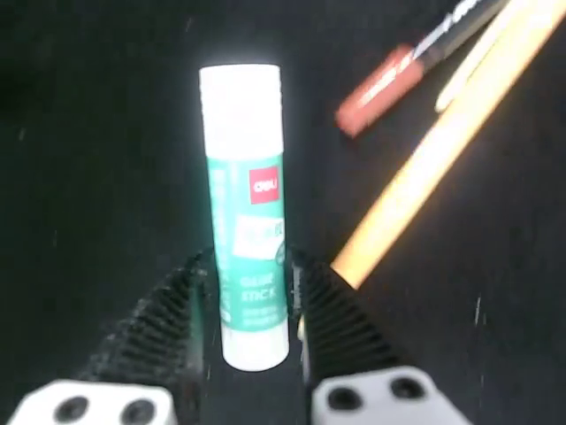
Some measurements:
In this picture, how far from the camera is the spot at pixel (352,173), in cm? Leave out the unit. 13.0
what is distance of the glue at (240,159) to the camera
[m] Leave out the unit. 0.105
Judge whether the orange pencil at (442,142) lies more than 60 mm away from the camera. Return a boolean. true
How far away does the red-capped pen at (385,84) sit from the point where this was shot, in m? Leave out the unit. 0.111
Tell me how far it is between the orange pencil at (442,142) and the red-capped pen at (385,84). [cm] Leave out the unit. 2.5
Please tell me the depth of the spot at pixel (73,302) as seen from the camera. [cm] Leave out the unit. 14.0
